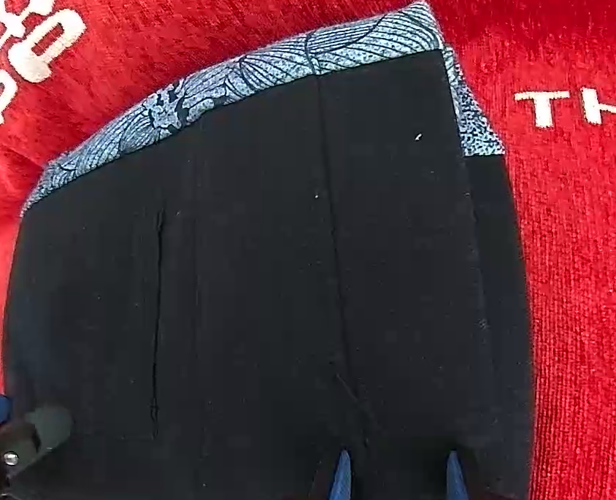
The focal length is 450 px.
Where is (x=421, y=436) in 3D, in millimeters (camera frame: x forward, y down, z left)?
(105, 47, -28)

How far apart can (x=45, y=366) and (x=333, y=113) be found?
0.17 m

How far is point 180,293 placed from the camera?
151 millimetres

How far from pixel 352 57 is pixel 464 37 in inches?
4.23

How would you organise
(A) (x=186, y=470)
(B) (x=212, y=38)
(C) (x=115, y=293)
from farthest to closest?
(B) (x=212, y=38), (C) (x=115, y=293), (A) (x=186, y=470)

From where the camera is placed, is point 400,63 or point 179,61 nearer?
point 400,63

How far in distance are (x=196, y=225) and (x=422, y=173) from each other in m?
0.08

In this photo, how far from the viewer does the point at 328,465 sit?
0.313ft

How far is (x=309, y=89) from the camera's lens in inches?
5.98

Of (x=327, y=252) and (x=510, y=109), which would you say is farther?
(x=510, y=109)

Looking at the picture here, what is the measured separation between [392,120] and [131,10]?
17.4cm

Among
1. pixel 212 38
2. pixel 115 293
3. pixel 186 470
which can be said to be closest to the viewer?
pixel 186 470

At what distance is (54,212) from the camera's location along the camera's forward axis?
21.4cm

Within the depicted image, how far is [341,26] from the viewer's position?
0.15 metres

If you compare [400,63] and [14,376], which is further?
[14,376]

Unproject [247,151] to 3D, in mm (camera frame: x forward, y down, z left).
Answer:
(156, -35, 22)

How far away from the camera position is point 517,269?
0.12 metres

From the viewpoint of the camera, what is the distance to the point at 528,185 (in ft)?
0.57

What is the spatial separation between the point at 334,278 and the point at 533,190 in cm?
10.4

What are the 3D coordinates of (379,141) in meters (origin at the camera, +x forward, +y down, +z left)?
(0.135, -0.034, -0.021)

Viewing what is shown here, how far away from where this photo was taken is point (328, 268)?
0.13 meters

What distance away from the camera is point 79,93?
269mm

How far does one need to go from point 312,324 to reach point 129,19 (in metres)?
0.21
